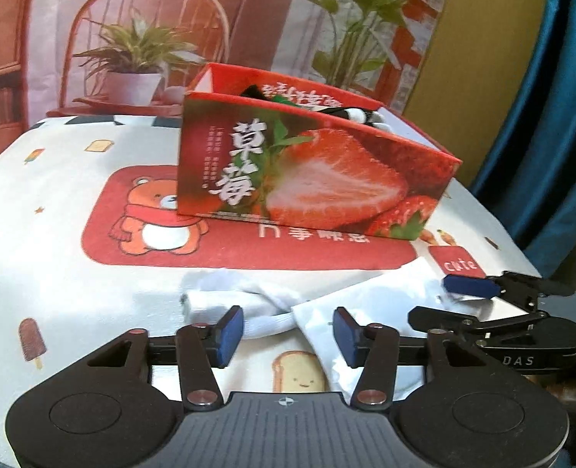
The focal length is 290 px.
> Along the optical axis, what's the offset from the spot at pixel (130, 415) to the spot at pixel (435, 301)?
The spot at pixel (435, 301) is farther by 18.9 centimeters.
> Tell me the distance from the viewpoint to the spot at pixel (441, 35).
Its depth is about 56.5 centimeters.
> Depth estimate for the spot at pixel (251, 109), please.
22.2 centimeters from the camera.
> From this vantage point, how far off is the spot at pixel (351, 42)?
The camera is 58.1 centimeters from the spot at pixel (351, 42).
> Estimate depth: the spot at pixel (98, 192).
27.5 centimeters from the camera.
> Find the distance between the spot at pixel (453, 259) and the camera.
About 35.4 centimeters from the camera.
